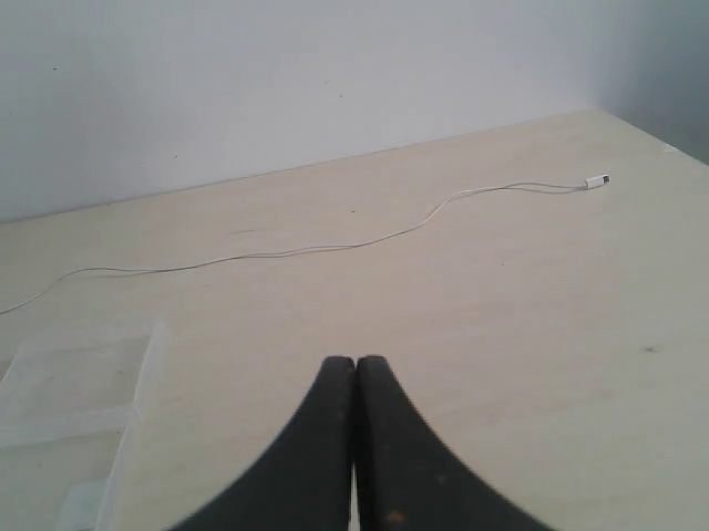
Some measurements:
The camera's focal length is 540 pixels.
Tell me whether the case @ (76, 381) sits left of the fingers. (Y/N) Y.
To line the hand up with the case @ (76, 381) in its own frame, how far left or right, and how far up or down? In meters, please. Left by 0.203m, down by 0.163m.
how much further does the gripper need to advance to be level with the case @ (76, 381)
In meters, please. 0.249m.
